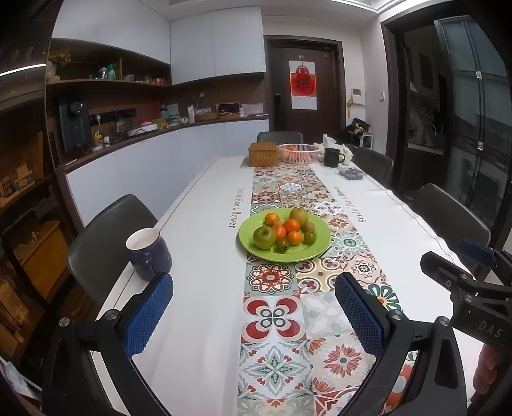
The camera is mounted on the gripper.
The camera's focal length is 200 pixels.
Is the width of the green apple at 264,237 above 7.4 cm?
No
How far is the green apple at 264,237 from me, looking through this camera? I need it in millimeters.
400 mm
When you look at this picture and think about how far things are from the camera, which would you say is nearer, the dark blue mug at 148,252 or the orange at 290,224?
The dark blue mug
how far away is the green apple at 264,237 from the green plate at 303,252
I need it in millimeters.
89 mm
